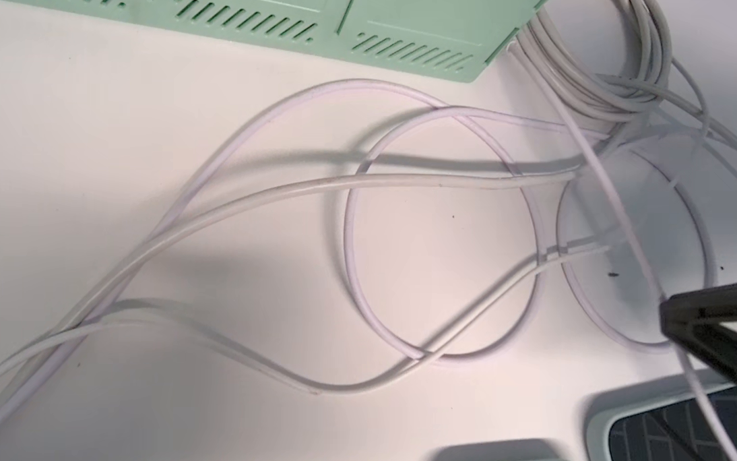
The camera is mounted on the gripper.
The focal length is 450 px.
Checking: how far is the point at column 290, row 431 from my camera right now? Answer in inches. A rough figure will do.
Approximately 7 inches
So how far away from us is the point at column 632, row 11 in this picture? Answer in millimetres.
Approximately 320 millimetres
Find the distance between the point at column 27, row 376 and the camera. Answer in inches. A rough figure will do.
Approximately 5 inches
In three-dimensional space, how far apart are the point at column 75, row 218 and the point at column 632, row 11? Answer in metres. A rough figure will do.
Approximately 0.35 metres
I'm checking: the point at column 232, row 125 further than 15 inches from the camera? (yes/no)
No
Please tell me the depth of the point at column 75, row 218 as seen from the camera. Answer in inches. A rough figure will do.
Approximately 6 inches
